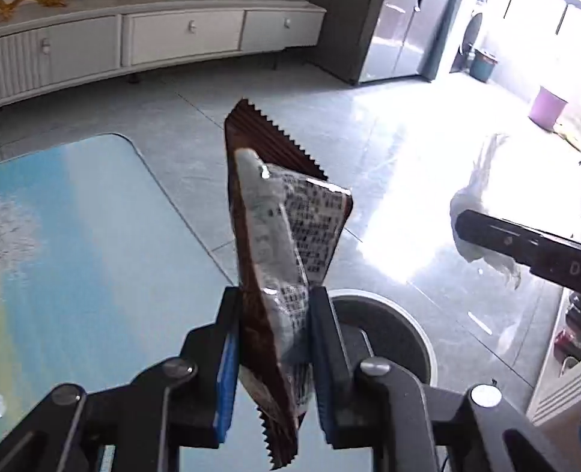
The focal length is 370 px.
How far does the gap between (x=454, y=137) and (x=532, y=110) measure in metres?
1.649

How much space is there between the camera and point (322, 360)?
8.9 cm

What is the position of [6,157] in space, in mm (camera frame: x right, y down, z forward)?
(-950, -239, 947)

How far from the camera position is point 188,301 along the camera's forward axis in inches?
11.22

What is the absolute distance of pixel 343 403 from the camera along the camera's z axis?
7.5 centimetres

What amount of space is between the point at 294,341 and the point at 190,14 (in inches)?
61.79

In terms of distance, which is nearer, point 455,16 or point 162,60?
point 162,60

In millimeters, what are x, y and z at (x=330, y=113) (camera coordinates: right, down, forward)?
(189, -571, 1651)

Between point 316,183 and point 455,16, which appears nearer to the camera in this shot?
point 316,183

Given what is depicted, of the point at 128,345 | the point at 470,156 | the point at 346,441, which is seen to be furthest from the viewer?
the point at 470,156

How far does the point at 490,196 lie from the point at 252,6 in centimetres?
166.8

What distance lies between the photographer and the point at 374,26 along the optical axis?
1698mm

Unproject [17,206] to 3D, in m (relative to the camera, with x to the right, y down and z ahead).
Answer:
(-0.274, -0.023, 0.295)

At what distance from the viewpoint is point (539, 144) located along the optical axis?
7.505ft

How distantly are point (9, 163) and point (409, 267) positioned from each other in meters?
1.002

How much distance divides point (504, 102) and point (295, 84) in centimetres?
224.7

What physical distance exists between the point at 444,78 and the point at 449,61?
0.179 metres

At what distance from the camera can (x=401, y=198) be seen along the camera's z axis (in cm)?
129.5

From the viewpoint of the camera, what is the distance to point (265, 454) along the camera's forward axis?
0.708 ft

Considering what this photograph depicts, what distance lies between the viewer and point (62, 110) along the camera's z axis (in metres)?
1.184

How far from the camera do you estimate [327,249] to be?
12.4 cm

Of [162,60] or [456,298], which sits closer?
[456,298]

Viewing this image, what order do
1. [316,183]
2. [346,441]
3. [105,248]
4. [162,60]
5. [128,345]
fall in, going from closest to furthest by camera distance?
[346,441] → [316,183] → [128,345] → [105,248] → [162,60]
